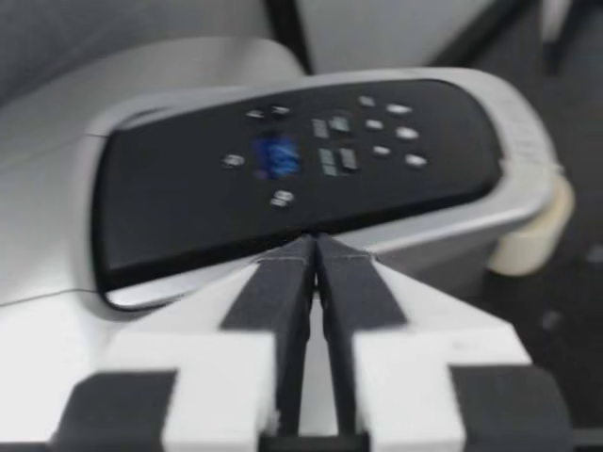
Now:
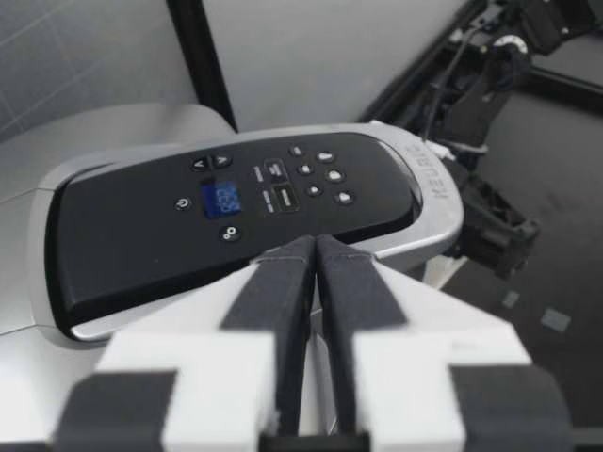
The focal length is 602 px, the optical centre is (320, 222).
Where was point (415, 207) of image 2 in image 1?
[495, 174]
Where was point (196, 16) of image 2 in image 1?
out of view
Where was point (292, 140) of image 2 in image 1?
[364, 88]
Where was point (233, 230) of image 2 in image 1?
[285, 194]
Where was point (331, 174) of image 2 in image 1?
[403, 131]
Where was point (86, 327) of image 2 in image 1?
[125, 293]
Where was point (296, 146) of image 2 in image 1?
[367, 95]
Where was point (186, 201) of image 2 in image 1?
[236, 157]
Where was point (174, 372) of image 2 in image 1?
on the gripper
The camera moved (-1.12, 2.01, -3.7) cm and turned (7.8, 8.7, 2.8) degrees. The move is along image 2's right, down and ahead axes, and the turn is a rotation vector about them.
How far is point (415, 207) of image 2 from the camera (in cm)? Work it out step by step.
In image 1: (495, 174)
Lens distortion: small
Corrected for the turn = (495, 174) rotated by (-7.8, -8.7, -2.8) degrees = (399, 250)
Shift in y = 250 - 207 = 43 px
Pixels from centre = 250 - 222 = 28 px
Depth = (focal length * move down - pixels from centre * move ahead) / shift = (602 * 2.01 - 28 * (-3.7)) / 43 = (1210.02 - (-103.6)) / 43 = 1313.62 / 43 = 30.5 cm
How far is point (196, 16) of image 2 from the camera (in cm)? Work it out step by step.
In image 1: out of view, so can't triangulate
Depth ~ 46.4 cm
